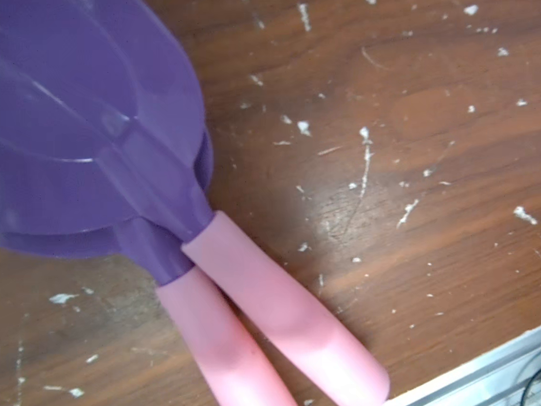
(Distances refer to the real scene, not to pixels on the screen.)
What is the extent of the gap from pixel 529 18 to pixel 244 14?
0.112m

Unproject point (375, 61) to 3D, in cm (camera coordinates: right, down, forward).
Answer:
(3.9, -4.8, 11.4)

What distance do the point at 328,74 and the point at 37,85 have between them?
8.2cm

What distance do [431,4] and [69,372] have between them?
186 mm

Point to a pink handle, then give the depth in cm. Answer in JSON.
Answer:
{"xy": [235, 363], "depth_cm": 11.6}

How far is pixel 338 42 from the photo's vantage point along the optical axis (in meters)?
0.112

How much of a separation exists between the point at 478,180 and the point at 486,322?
0.087 m

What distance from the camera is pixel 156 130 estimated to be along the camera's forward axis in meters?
0.104

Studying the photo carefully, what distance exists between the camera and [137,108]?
0.103 m

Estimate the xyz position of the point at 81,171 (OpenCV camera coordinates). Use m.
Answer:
(-0.053, -0.008, 0.107)

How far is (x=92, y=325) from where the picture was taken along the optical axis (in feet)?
0.430

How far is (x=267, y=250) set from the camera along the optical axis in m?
0.130

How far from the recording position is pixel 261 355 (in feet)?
0.406

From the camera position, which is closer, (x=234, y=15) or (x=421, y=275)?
(x=234, y=15)

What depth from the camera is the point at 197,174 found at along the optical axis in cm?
11.4

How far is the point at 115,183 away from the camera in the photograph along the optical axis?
0.108m

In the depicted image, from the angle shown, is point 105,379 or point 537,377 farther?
point 537,377

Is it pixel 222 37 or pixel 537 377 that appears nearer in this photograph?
pixel 222 37

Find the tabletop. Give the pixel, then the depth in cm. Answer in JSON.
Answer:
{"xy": [471, 125], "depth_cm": 12.5}
